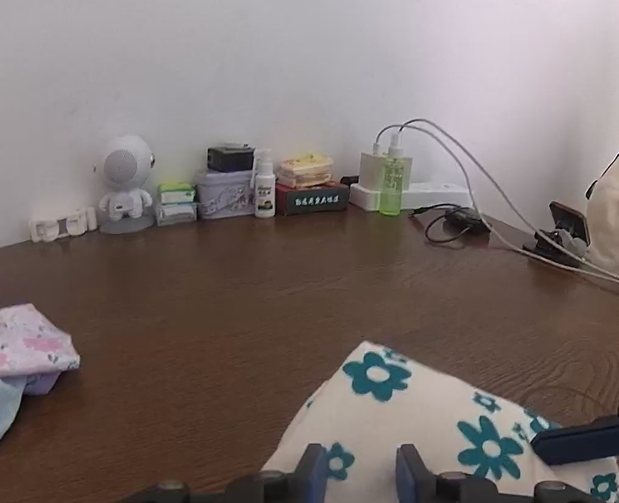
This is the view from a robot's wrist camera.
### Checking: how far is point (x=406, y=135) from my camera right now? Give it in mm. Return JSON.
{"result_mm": 817}

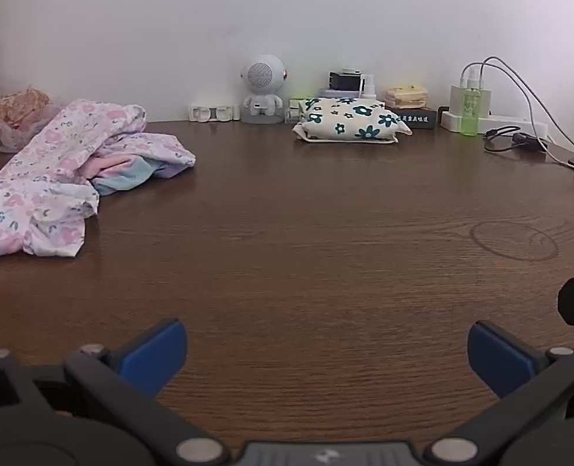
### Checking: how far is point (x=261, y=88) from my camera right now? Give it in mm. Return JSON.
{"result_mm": 774}

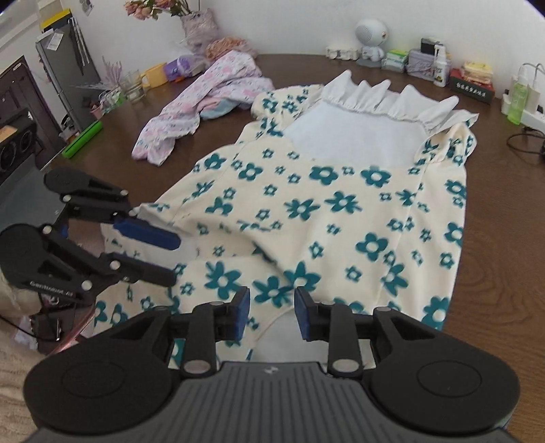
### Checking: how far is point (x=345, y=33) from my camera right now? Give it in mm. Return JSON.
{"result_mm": 533}

